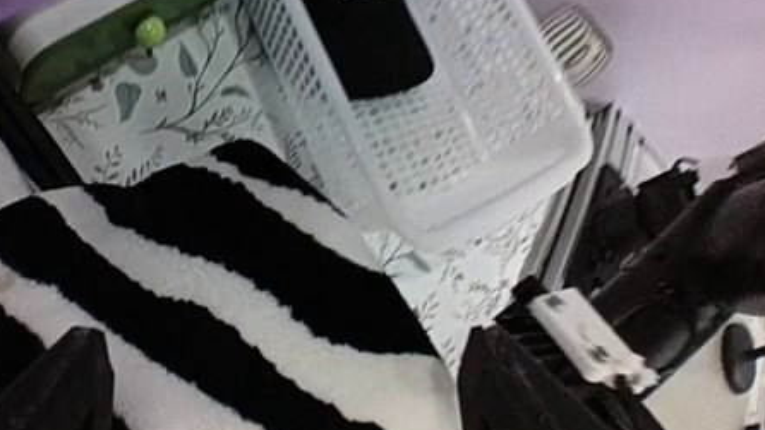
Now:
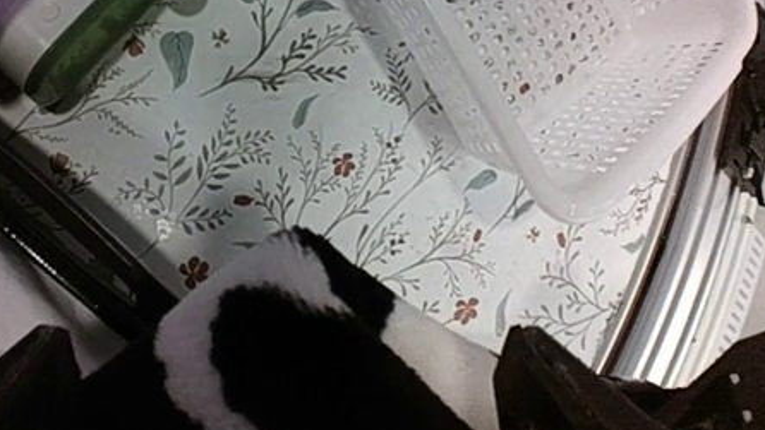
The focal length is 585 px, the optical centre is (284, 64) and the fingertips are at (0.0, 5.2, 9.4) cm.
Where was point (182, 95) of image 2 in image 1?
[125, 128]
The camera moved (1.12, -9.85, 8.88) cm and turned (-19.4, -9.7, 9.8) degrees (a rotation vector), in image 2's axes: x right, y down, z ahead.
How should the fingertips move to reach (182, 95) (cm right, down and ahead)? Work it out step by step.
In image 1: (125, 128)
Lens distortion: small
Without the rotation = (125, 128) rotated by (19.4, 9.7, -9.8) degrees = (222, -53)
Disparity in y = -53 - 95 = -148 px
Pixels from centre = -53 - 64 = -117 px
Depth = (focal length · move down - pixels from centre · move ahead) / disparity = (585 · (-9.85) - (-117) · 8.88) / (-148) = (-5762.25 - (-1038.96)) / (-148) = -4723.29 / (-148) = 31.9 cm
Right of the camera = (x - centre x) · depth / focal length = (182 - 284) · 31.9 / 585 = -5.6 cm
Down from the camera = (y - centre y) · depth / focal length = (95 - 64) · 31.9 / 585 = 1.7 cm
From the fingertips = (right, down, depth) - fingertips = (-5.6, 1.7, 31.9) - (0.0, 5.2, 9.4) = (-5.6, -3.5, 22.5) cm
Between the fingers? no
